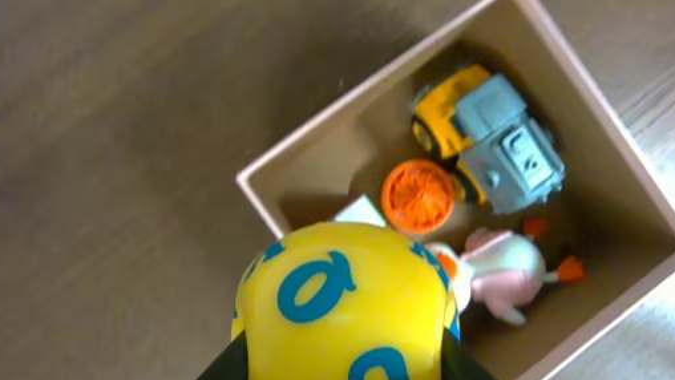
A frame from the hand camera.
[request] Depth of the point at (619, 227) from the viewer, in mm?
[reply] about 286 millimeters
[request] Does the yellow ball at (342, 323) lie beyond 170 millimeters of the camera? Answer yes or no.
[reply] no
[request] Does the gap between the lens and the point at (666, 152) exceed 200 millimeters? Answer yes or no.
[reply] yes
